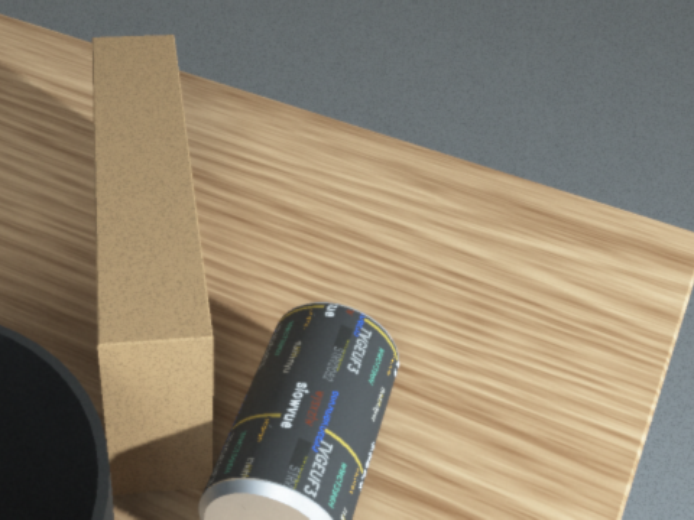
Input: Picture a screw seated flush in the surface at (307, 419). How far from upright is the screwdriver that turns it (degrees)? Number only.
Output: 7
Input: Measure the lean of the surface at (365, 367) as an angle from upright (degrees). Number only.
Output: 52
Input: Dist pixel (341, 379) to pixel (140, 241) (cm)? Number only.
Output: 11
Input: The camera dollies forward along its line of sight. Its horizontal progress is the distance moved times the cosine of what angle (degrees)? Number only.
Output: 41
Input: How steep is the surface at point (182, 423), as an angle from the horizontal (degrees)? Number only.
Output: 90
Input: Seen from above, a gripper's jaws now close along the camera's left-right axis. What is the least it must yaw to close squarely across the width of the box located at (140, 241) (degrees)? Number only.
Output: 15
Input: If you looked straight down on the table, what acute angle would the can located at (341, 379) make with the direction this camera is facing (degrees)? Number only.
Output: 10
